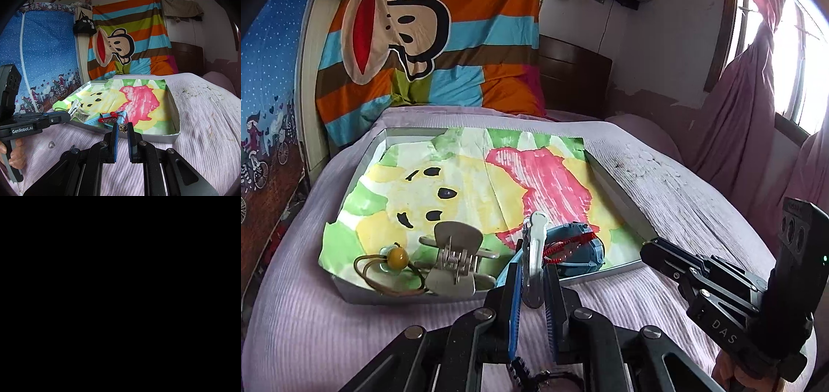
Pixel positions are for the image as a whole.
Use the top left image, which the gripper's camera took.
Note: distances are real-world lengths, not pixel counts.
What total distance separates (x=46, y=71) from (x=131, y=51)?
3.799 feet

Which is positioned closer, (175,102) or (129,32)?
(175,102)

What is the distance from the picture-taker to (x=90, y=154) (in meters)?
0.062

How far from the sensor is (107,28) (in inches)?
46.26

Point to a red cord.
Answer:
[112,116]

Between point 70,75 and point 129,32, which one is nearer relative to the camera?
point 70,75

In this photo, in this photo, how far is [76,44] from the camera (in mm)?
987

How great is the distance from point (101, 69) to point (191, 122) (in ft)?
4.171

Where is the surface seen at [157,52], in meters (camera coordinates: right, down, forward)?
(0.526, -0.704, 1.115)

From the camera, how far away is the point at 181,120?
19.9 cm

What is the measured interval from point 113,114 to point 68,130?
0.131 m

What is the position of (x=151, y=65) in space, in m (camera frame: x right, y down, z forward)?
(0.391, -0.478, 1.102)

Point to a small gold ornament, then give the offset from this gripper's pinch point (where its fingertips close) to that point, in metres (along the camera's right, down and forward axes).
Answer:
[123, 127], offset (0.001, -0.003, -0.012)

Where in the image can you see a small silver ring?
(51, 144)

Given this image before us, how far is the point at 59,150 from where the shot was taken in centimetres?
15.4

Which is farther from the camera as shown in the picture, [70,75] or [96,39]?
[96,39]

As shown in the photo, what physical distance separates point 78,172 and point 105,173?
102mm

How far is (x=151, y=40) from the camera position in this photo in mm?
1089

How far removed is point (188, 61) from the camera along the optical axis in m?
1.106

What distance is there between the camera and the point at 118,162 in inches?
5.41
